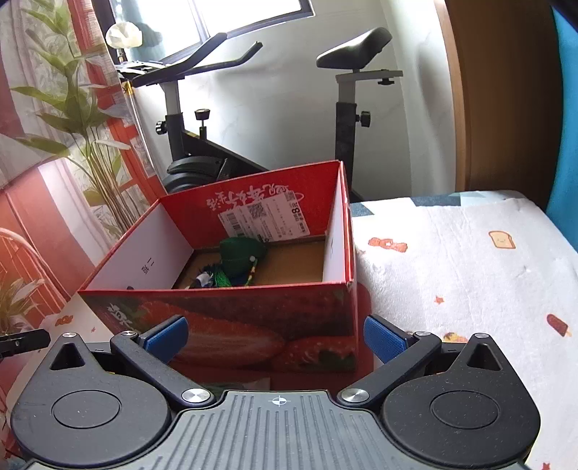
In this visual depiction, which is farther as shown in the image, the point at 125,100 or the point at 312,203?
the point at 125,100

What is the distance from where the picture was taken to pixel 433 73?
20.05 inches

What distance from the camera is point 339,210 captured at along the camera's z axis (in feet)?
0.906

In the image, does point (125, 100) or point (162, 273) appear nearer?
point (162, 273)

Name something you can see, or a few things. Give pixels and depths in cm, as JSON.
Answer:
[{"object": "dark green soft toy", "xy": [240, 257], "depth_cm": 37.1}]

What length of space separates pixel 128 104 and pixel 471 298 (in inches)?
38.02

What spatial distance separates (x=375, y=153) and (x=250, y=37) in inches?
27.48

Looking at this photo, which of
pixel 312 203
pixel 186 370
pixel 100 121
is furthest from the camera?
pixel 100 121

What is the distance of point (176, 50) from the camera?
102.2cm

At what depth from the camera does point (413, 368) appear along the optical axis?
71mm

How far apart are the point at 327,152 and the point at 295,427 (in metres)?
1.110

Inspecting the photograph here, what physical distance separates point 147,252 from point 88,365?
337 mm

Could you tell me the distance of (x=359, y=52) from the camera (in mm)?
562

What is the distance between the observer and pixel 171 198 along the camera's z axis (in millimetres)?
409

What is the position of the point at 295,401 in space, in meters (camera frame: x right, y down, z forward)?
(0.002, 0.041, 0.058)

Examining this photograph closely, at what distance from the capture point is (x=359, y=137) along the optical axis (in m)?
1.031

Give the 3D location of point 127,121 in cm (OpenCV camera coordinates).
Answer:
(-49.7, -36.3, 68.2)

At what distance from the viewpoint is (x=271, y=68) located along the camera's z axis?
0.917 metres
